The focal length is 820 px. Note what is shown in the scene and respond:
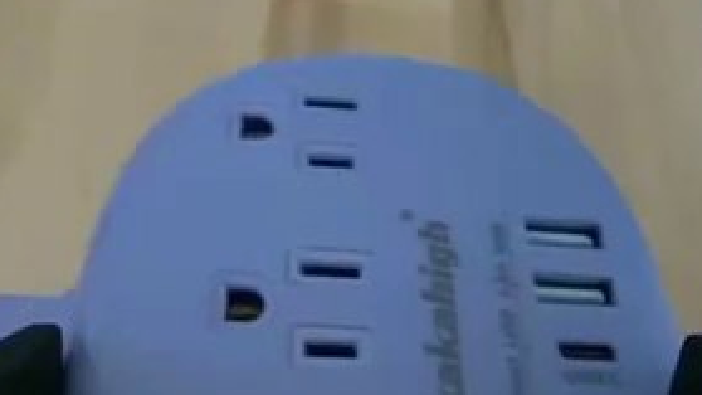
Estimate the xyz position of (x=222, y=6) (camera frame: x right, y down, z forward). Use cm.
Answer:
(-3.2, -4.7, 20.0)

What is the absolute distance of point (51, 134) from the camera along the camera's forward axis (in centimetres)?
17.0

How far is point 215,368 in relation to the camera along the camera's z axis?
0.109m

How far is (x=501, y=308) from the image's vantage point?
11.7 centimetres

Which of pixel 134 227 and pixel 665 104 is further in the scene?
pixel 665 104

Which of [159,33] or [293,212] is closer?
[293,212]

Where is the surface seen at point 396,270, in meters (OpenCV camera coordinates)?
(0.006, 0.011, 0.119)

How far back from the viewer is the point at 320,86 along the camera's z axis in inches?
5.52

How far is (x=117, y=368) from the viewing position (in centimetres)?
10.8

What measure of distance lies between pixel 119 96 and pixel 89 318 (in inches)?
3.03

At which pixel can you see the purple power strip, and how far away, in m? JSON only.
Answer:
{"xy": [358, 358], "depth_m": 0.111}

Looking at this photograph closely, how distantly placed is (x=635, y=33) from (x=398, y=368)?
136 mm

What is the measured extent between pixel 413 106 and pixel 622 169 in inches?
2.66

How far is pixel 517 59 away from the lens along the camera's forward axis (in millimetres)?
201

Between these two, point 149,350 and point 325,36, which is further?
point 325,36

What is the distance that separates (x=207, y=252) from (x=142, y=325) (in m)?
0.015

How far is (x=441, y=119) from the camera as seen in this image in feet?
0.449

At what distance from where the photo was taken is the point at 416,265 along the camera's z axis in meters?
0.120
